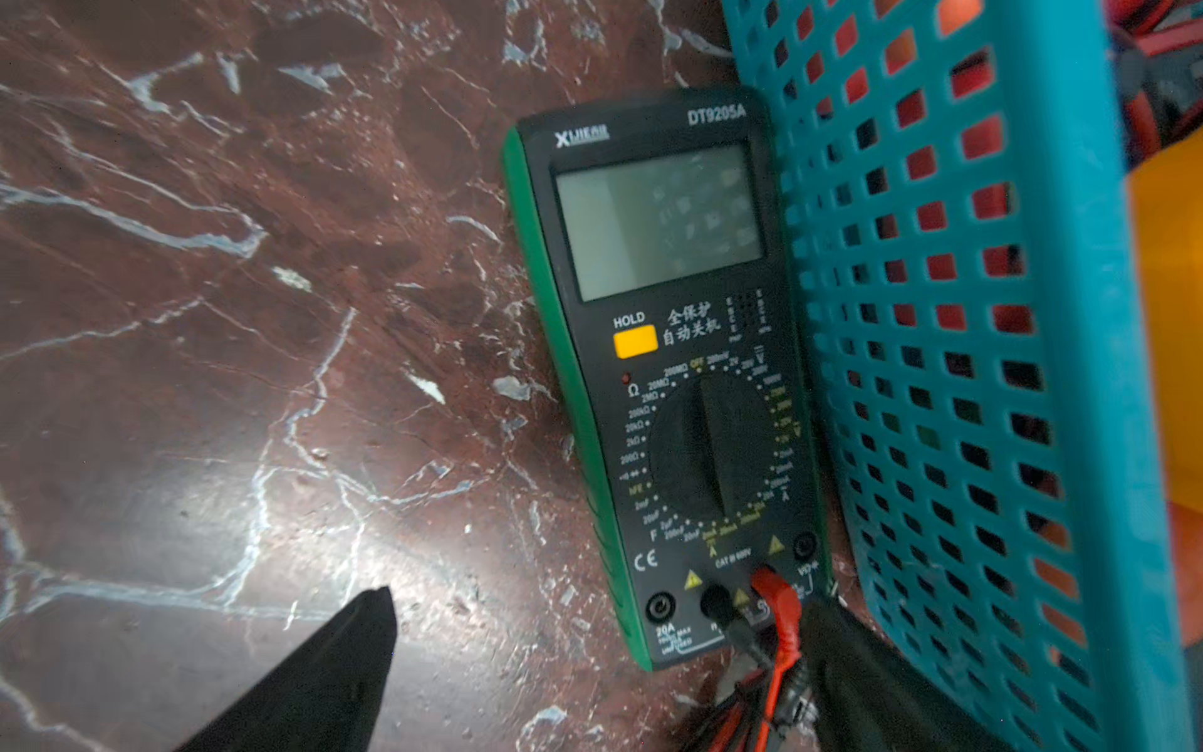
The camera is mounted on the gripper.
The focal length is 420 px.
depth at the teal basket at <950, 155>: 3.2 inches
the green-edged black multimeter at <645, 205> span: 6.5 inches
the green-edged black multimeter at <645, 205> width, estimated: 3.1 inches
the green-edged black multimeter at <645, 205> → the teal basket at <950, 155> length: 2.8 inches
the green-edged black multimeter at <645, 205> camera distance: 5.0 inches
